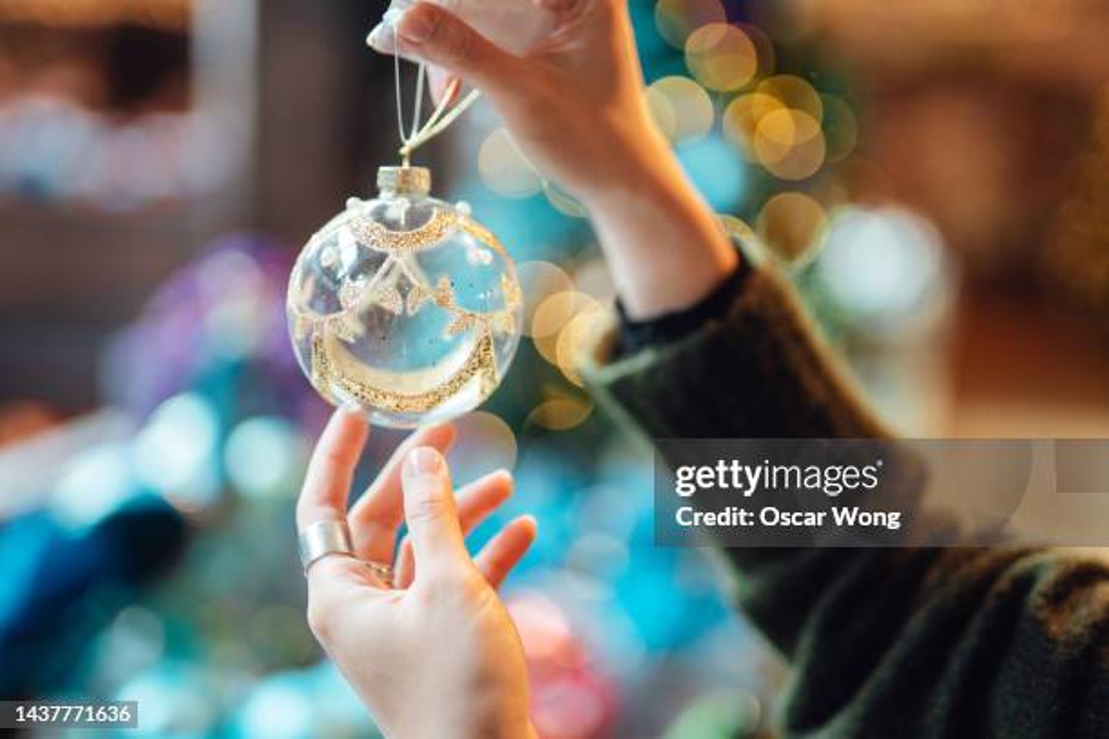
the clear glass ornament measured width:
80 mm.
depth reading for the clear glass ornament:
654 mm.
